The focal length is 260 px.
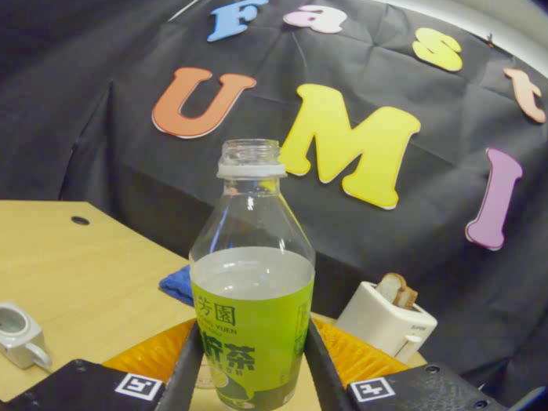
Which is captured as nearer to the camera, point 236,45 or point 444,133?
point 444,133

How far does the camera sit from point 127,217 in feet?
2.482

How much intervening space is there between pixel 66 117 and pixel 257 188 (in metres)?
1.183

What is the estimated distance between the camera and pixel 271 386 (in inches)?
4.16

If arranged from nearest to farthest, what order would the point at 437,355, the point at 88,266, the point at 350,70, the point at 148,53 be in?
the point at 88,266 < the point at 437,355 < the point at 350,70 < the point at 148,53

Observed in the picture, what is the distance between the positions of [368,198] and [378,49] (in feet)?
2.069

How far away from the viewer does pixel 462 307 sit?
19.40 inches

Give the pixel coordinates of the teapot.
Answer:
[10, 331]

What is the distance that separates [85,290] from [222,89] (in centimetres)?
77.1

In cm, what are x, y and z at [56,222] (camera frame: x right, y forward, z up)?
(-57.4, 48.3, -4.7)

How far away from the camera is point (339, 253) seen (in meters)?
0.594

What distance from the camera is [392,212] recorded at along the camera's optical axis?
580 mm

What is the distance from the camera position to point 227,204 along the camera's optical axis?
112mm

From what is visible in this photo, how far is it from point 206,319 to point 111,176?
0.907 metres

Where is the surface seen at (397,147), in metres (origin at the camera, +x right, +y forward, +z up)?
(0.333, 0.603, 0.178)

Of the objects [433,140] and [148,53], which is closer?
[433,140]

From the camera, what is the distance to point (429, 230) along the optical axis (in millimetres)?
543

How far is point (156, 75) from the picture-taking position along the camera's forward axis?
2.739 ft
